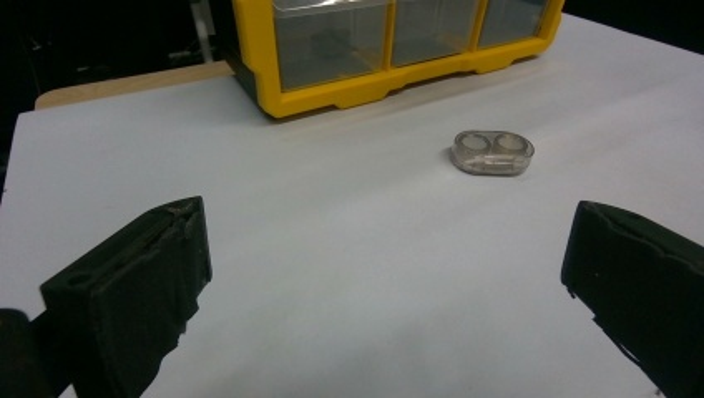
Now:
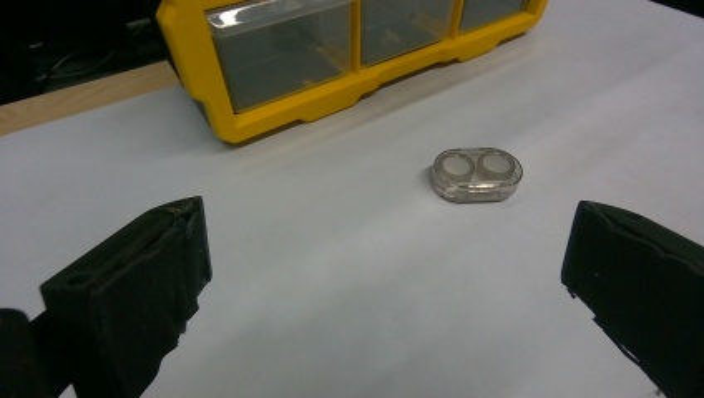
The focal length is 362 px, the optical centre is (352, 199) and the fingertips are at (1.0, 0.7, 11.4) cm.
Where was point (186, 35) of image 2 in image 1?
[254, 10]
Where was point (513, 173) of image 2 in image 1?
[526, 150]
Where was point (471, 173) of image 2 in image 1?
[488, 148]
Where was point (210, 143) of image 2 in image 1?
[253, 119]
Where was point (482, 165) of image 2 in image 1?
[498, 143]
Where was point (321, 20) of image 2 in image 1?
[357, 31]
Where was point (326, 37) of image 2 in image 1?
[360, 44]
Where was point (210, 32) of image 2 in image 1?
[272, 13]
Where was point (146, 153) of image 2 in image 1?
[198, 122]
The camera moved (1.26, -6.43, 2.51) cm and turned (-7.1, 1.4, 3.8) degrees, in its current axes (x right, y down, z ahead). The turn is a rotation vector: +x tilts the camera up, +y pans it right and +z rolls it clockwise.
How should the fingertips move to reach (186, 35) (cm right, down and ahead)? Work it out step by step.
Same point in image 1: (254, 10)
Lens distortion: small
Corrected for the turn = (254, 10) rotated by (7.1, -1.4, -3.8) degrees = (222, -45)
Parallax in y = -45 - 35 = -80 px
Pixels from centre = -45 - 199 = -244 px
Depth = (focal length × move down - pixels from centre × move ahead) / parallax = (362 × (-6.43) - (-244) × 2.51) / (-80) = (-2327.66 - (-612.44)) / (-80) = -1715.22 / (-80) = 21.4 cm
Right of the camera ≈ -9.9 cm
Down from the camera ≈ -9.9 cm
From the fingertips = (right, down, depth) - fingertips = (-9.9, -9.9, 21.4) - (1.0, 0.7, 11.4) = (-10.9, -10.6, 10.0) cm
Would the fingertips close on that exact spot? no
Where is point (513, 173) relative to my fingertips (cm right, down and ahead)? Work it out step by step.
Same point in image 1: (526, 150)
Lens distortion: small
Corrected for the turn = (526, 150) rotated by (7.1, -1.4, -3.8) degrees = (515, 93)
Parallax in y = 93 - 173 = -80 px
Pixels from centre = 93 - 199 = -106 px
Depth = (focal length × move down - pixels from centre × move ahead) / parallax = (362 × (-6.43) - (-106) × 2.51) / (-80) = (-2327.66 - (-266.06)) / (-80) = -2061.6 / (-80) = 25.8 cm
Right of the camera = (x - centre x) × depth / focal length = (513 - 352) × 25.8 / 362 = 11.5 cm
Down from the camera = (y - centre y) × depth / focal length = (173 - 199) × 25.8 / 362 = -1.9 cm
From the fingertips = (right, down, depth) - fingertips = (11.5, -1.9, 25.8) - (1.0, 0.7, 11.4) = (10.5, -2.6, 14.4) cm
Would the fingertips close on that exact spot? no
